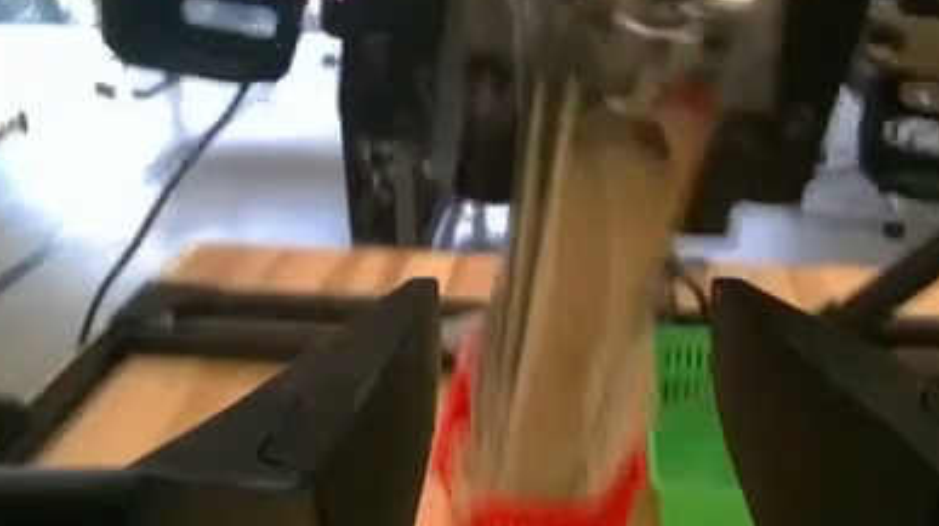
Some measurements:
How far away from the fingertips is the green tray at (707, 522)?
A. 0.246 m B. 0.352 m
B
